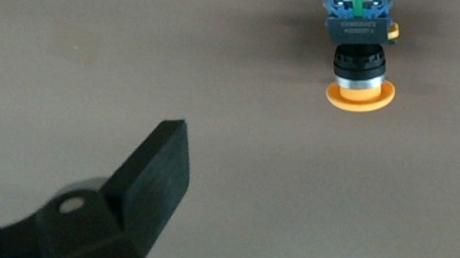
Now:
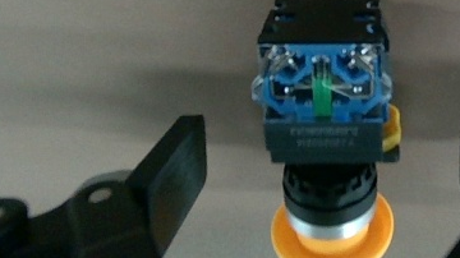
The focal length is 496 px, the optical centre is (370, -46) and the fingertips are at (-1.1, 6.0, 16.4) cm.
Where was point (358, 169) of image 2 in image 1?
[375, 50]
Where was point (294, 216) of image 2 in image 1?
[340, 77]
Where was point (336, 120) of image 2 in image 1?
[364, 18]
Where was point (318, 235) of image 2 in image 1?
[353, 86]
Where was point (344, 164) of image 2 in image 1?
[368, 44]
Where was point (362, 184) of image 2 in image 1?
[377, 59]
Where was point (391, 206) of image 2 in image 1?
[393, 85]
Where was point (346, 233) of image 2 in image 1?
[368, 85]
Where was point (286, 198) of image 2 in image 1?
[336, 69]
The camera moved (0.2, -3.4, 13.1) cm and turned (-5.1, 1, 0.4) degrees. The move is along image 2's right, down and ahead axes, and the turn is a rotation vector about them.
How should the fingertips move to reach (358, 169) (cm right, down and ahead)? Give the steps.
In image 1: (375, 50)
Lens distortion: small
With the camera's turn undone = (375, 50) rotated by (5.1, -1, -0.4) degrees = (367, 5)
Shift in y = 5 - 169 = -164 px
Pixels from centre = 5 - (-46) = 51 px
Depth = (focal length * move down - pixels from centre * move ahead) / shift = (496 * (-3.4) - 51 * 13.1) / (-164) = (-1686.4 - 668.1) / (-164) = -2354.5 / (-164) = 14.4 cm
Right of the camera = (x - centre x) * depth / focal length = (358 - 370) * 14.4 / 496 = -0.3 cm
Down from the camera = (y - centre y) * depth / focal length = (169 - (-46)) * 14.4 / 496 = 6.2 cm
From the fingertips = (right, down, depth) - fingertips = (-0.3, 6.2, 14.4) - (-1.1, 6.0, 16.4) = (0.8, 0.2, -2.0) cm
Would the fingertips close on that exact spot? yes
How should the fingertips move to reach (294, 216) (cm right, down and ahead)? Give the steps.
In image 1: (340, 77)
Lens distortion: small
With the camera's turn undone = (340, 77) rotated by (5.1, -1, -0.4) degrees = (333, 31)
Shift in y = 31 - 216 = -185 px
Pixels from centre = 31 - (-46) = 77 px
Depth = (focal length * move down - pixels from centre * move ahead) / shift = (496 * (-3.4) - 77 * 13.1) / (-185) = (-1686.4 - 1008.7) / (-185) = -2695.1 / (-185) = 14.6 cm
Right of the camera = (x - centre x) * depth / focal length = (294 - 370) * 14.6 / 496 = -2.2 cm
Down from the camera = (y - centre y) * depth / focal length = (216 - (-46)) * 14.6 / 496 = 7.7 cm
From the fingertips = (right, down, depth) - fingertips = (-2.2, 7.7, 14.6) - (-1.1, 6.0, 16.4) = (-1.1, 1.7, -1.8) cm
Would the fingertips close on that exact spot? maybe
